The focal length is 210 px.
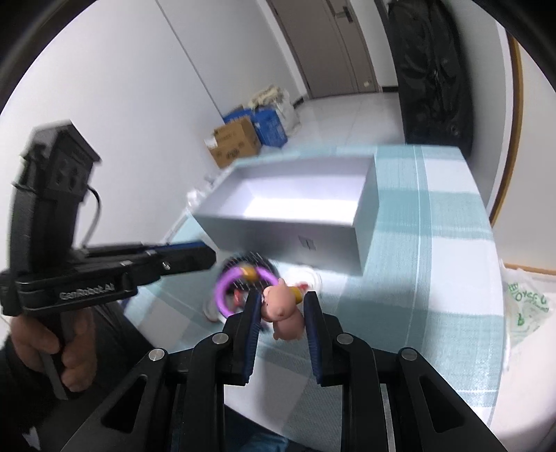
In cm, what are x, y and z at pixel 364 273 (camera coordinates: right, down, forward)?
(7.0, 2.8, 17.6)

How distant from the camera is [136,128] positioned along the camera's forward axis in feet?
2.56

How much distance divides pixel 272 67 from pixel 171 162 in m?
1.52

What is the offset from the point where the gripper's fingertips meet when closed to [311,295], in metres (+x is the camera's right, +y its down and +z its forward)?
(0.014, -0.008, -0.018)

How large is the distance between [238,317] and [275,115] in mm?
1510

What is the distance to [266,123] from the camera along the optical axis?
48.64 inches

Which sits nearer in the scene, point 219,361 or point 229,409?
point 219,361

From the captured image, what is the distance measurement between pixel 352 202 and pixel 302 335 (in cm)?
17.1

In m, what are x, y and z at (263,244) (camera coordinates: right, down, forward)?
(-0.020, 0.004, 0.207)

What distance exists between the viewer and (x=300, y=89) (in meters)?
2.08

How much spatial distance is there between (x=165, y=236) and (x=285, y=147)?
3.226 feet

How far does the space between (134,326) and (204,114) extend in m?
1.32

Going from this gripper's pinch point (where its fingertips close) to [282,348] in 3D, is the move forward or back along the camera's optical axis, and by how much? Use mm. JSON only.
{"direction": "forward", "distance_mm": 28}

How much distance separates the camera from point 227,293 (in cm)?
20.5

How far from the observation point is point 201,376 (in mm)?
55

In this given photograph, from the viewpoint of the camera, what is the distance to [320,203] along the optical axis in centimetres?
25.5

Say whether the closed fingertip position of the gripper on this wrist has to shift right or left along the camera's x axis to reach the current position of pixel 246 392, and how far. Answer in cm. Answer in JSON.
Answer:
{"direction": "left", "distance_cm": 3.1}

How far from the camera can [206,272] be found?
24.8 cm

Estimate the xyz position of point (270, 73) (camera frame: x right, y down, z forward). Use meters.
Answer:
(-0.123, -1.625, 1.617)

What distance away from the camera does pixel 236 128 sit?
1.04 m

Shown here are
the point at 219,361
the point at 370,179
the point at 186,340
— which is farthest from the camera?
the point at 186,340

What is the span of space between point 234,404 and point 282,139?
5.043 feet

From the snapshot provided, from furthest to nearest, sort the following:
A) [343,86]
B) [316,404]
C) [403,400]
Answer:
[343,86]
[316,404]
[403,400]

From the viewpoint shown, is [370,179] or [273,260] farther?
[273,260]

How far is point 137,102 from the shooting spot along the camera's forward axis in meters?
0.73

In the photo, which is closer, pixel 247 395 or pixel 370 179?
pixel 247 395

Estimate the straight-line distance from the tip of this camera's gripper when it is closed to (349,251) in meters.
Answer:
0.06
